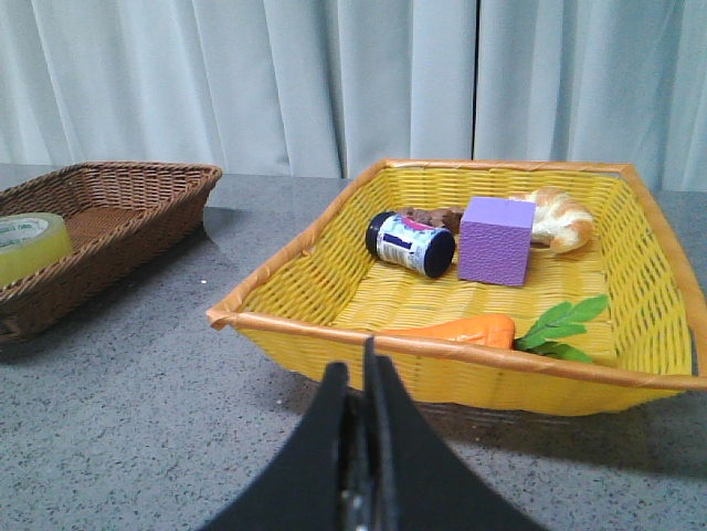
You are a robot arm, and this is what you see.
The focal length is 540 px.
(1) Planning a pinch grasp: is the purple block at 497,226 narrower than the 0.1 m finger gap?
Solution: Yep.
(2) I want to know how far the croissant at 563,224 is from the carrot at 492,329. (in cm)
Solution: It's about 21.3 cm.
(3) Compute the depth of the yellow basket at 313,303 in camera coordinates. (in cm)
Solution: That's 44.4 cm.
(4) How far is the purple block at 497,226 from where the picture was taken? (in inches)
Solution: 18.5 in.
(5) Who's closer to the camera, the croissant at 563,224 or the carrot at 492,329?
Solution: The carrot, I think.
